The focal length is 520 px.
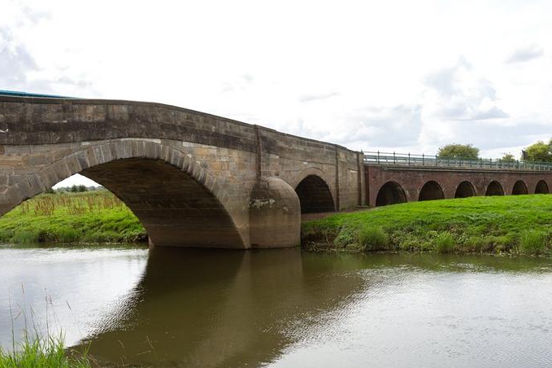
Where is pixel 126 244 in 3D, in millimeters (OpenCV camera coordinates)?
(-6803, 2766, 23508)

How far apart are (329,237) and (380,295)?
909cm

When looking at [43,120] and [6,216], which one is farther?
[6,216]

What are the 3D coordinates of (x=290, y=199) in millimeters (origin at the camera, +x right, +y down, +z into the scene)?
(557, 578, 19565)

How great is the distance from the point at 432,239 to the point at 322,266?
15.7 feet

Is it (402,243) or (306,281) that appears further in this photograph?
(402,243)

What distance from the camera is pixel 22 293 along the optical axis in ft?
38.3

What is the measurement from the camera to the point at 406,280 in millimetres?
12420

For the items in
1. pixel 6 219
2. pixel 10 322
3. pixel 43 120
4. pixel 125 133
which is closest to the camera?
pixel 10 322

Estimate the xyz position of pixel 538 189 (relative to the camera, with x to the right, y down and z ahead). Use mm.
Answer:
(26381, 549, 51646)

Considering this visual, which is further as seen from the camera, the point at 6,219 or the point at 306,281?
the point at 6,219

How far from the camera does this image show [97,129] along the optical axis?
12.6 m

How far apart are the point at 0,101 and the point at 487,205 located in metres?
18.2

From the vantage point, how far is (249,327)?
8741 millimetres

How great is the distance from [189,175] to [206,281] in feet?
13.1

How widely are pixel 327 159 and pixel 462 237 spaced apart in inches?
377

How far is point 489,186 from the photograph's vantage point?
44267mm

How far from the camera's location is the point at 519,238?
16.3 m

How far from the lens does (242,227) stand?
19.0 m

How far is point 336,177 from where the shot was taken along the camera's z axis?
26.4 metres

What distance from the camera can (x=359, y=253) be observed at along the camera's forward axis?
17.6m

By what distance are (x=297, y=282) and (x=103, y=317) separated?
15.9ft

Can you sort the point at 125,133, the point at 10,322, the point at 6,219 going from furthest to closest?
the point at 6,219, the point at 125,133, the point at 10,322
